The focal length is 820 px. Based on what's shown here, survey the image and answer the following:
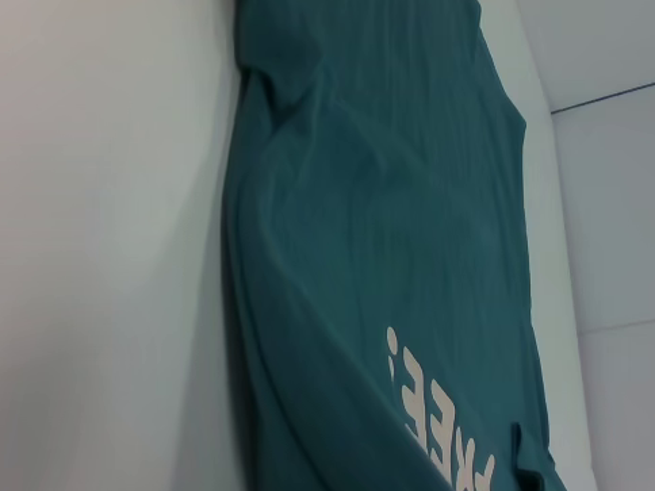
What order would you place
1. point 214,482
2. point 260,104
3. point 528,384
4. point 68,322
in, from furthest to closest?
1. point 528,384
2. point 260,104
3. point 214,482
4. point 68,322

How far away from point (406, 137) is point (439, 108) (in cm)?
10.6

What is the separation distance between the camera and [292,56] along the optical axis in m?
0.303

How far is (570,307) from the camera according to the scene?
1070mm

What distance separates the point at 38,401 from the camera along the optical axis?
174 millimetres

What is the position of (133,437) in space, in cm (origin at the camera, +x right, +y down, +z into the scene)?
(-4.7, 4.7, 19.9)

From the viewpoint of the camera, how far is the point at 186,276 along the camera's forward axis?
0.235 m

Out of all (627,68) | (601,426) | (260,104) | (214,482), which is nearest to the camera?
(214,482)

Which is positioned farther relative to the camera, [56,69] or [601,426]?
[601,426]

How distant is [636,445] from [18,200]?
0.939 metres

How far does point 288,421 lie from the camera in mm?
246

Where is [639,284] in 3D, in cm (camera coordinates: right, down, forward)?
(41.2, 5.2, 109.1)

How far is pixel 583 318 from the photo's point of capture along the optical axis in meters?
1.098

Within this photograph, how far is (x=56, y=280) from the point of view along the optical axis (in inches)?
7.33

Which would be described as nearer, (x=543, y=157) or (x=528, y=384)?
(x=528, y=384)

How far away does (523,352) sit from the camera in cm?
67.8

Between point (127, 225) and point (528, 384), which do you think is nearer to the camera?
point (127, 225)

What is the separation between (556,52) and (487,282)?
0.702 m

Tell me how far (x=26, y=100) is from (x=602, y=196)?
3.603ft

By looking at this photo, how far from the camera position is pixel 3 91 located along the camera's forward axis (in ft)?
0.604

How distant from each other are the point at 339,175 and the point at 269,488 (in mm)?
147

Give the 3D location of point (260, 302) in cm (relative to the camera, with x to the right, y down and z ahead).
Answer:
(-2.0, 1.7, 25.1)

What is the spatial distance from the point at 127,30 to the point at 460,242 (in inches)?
13.85
